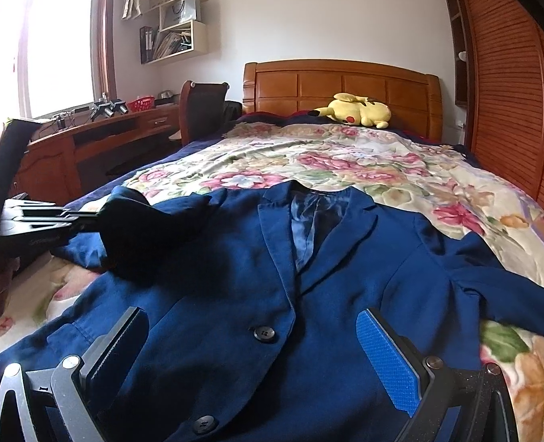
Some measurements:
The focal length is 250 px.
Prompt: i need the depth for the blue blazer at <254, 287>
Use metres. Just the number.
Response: 0.260

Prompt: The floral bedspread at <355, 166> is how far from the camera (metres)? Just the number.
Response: 0.786

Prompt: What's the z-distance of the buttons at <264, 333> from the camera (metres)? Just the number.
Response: 0.202

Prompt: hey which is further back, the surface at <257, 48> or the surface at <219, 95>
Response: surface at <257, 48>

